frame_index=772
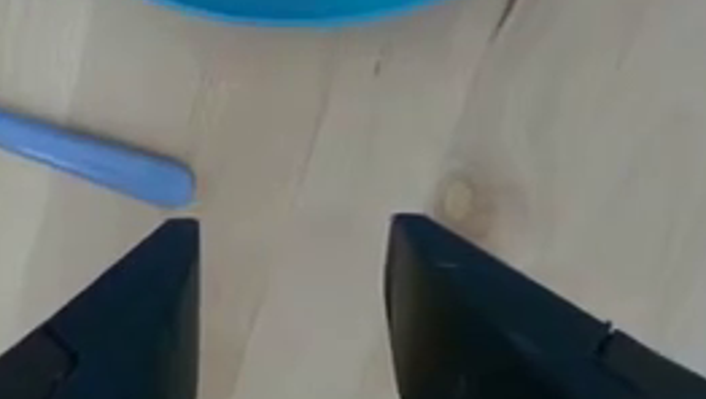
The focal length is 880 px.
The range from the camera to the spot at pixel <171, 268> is 0.090 metres.
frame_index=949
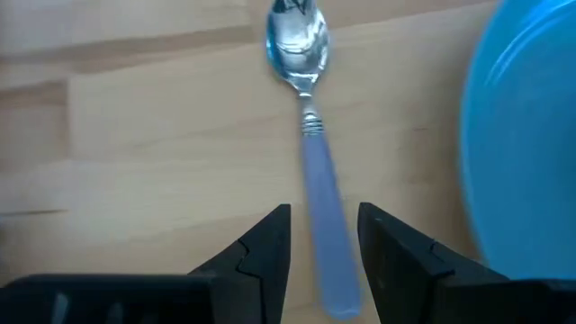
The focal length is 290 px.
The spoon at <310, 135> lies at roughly 0.153 metres from the camera.
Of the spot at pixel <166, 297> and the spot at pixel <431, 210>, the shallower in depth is the spot at pixel <166, 297>.
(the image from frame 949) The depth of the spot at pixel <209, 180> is 0.152 metres.
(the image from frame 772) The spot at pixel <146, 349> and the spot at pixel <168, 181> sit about 0.262 metres from each other.
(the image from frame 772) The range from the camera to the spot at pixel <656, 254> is 0.355 metres.
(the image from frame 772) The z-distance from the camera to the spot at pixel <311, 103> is 0.330 metres.
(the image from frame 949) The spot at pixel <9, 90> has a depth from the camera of 0.164 metres.
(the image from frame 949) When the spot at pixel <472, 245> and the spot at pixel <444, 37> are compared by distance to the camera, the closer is the spot at pixel <472, 245>.
